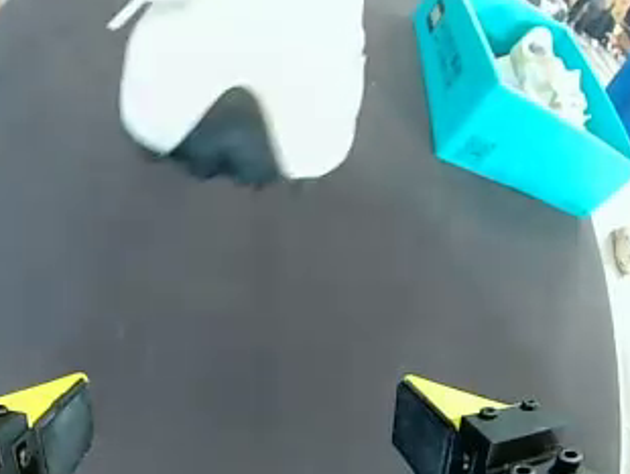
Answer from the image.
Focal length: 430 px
Q1. If I'm looking through this camera, how far away is the spot at (513, 151)?
A: 50.0 centimetres
B: 24.7 centimetres
C: 101.2 centimetres
A1. A

Q2. Any idea how far the spot at (480, 214) is from the spot at (513, 151)?
A: 9.2 centimetres
B: 5.3 centimetres
C: 16.0 centimetres
D: 3.0 centimetres
A2. A

Q3. Looking at this photo, what's the depth of the spot at (500, 62)?
A: 107.2 centimetres
B: 164.8 centimetres
C: 69.7 centimetres
A3. C

Q4. How far is the spot at (47, 224) from where the picture was taken?
A: 59.1 centimetres
B: 32.4 centimetres
A4. B

Q5. Report the depth value at the spot at (13, 41).
A: 86.7 centimetres
B: 40.4 centimetres
C: 27.5 centimetres
D: 59.2 centimetres
A5. B

Q6. Taking 30 centimetres as the threshold, is the spot at (423, 241) beyond it from the camera?
A: No
B: Yes
A6. B

Q7. If I'm looking through this camera, how far away is the spot at (480, 214)?
A: 35.3 centimetres
B: 51.1 centimetres
A7. B

Q8. Distance from the spot at (500, 62) to the spot at (423, 241)?
A: 46.5 centimetres
B: 31.4 centimetres
A8. A

